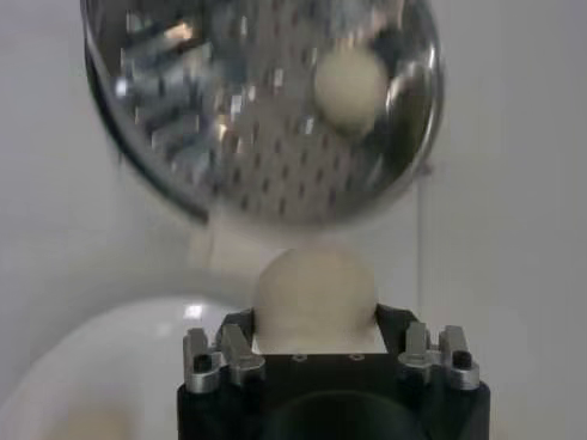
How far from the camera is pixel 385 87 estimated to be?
1.242 ft

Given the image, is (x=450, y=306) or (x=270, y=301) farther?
(x=450, y=306)

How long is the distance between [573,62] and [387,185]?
25.12 inches

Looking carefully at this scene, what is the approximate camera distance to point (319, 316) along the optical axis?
8.87 inches

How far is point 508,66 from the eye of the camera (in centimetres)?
64.4

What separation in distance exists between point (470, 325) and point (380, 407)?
1.702 feet

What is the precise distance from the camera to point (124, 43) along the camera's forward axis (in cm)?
31.8

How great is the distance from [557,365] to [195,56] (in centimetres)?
65.4

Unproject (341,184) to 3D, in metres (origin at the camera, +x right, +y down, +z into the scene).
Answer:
(0.046, -0.034, 0.382)

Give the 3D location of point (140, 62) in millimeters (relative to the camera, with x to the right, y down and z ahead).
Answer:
(-123, -126, 320)

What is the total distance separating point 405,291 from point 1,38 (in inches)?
22.76

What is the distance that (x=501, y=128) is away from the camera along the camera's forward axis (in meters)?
0.626

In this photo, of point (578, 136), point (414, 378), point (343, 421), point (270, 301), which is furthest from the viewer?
point (578, 136)

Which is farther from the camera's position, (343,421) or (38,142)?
(38,142)

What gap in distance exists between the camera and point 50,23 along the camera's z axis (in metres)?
0.438

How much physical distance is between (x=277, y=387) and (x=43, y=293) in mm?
355

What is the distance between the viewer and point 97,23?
0.301 metres

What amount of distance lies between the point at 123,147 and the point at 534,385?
642 mm

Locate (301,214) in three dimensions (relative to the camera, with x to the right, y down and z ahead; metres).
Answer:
(0.008, -0.005, 0.361)

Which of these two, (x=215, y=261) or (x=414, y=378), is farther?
(x=215, y=261)

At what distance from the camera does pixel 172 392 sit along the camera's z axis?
427mm

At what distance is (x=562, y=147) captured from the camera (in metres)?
0.680

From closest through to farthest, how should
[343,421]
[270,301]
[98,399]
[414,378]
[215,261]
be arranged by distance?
[343,421] → [414,378] → [270,301] → [215,261] → [98,399]
